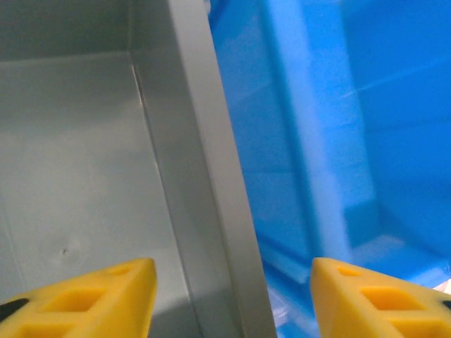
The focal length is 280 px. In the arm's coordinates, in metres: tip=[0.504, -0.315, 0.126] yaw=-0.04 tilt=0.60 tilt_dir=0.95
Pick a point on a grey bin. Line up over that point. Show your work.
Grey bin: at (120, 165)
Spot straight below the gripper: (184, 231)
Offset right in the image ≈ -0.040 m
Offset up in the image ≈ 0.041 m
Image right, in the arm's axes = (cos(yaw), sin(yaw)) = (cos(-0.04), sin(-0.04)) = (0.999, -0.040)
Image up, in the arm's axes = (-sin(yaw), cos(yaw)) = (0.040, 0.999)
Move = offset right · image right + offset up · image up = -0.040 · (0.999, -0.040) + 0.041 · (0.040, 0.999) = (-0.038, 0.043) m
New position = tip + move = (0.504, -0.315) + (-0.038, 0.043) = (0.466, -0.272) m
Distance to move = √((-0.038)² + 0.043²) = 0.057 m
Lined up before the move (within 0.02 m)? 0.057 ≥ 0.02, so no
